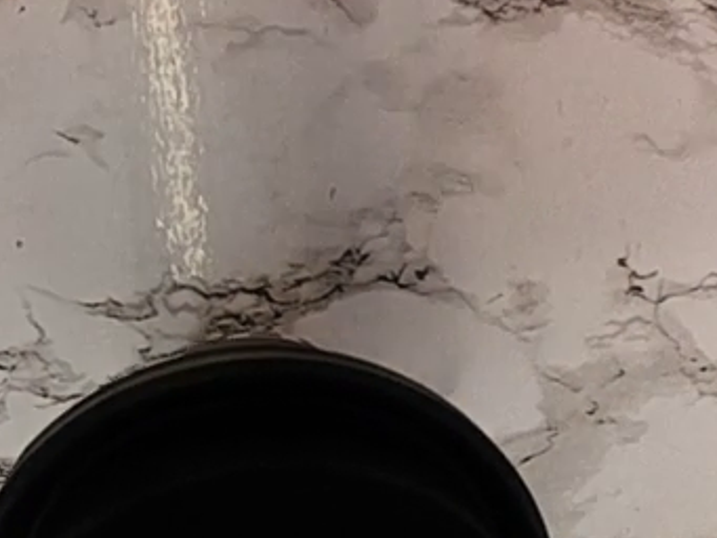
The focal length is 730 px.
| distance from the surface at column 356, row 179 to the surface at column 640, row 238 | 92 mm |
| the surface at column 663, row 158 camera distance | 218 mm |
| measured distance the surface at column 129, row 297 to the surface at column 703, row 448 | 195 mm |
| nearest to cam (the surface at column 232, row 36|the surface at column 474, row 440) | the surface at column 474, row 440 |
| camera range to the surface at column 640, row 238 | 219 mm |
